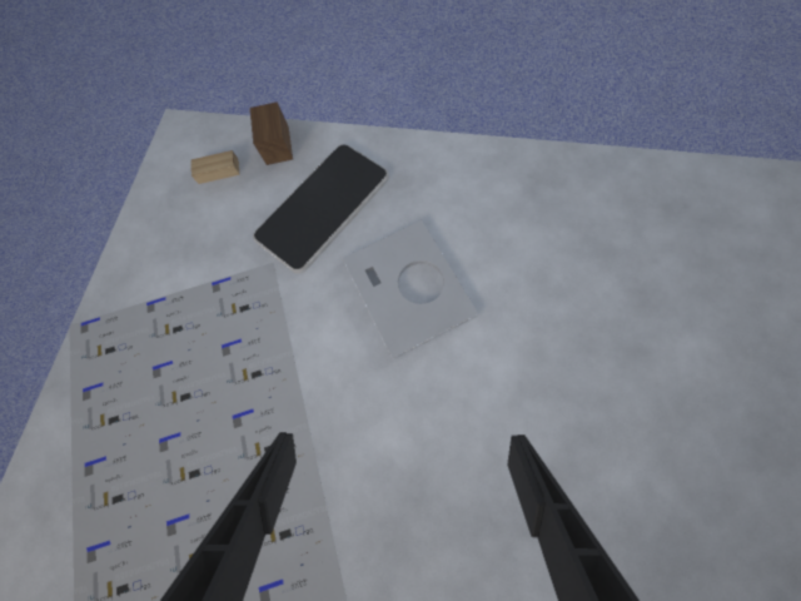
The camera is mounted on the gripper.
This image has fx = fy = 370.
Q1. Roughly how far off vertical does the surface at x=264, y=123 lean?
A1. 90 degrees

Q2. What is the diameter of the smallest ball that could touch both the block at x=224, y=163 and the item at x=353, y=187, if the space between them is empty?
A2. 3 inches

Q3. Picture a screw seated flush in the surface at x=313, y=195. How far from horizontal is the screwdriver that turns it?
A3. 90 degrees

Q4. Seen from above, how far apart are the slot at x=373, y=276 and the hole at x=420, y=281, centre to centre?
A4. 2 inches

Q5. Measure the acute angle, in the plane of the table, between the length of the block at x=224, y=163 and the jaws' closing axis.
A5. 13 degrees

